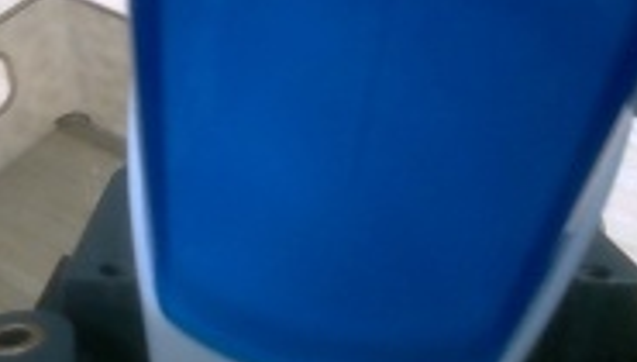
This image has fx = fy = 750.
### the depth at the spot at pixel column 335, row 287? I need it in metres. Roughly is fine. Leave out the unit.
0.06

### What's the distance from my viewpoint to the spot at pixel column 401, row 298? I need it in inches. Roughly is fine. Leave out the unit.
2

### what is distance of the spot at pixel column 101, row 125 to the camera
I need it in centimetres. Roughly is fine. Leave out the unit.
38

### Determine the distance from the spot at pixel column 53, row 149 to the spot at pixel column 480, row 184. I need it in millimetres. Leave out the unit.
351

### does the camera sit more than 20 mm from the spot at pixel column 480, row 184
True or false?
True

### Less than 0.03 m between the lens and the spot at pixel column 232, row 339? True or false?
False

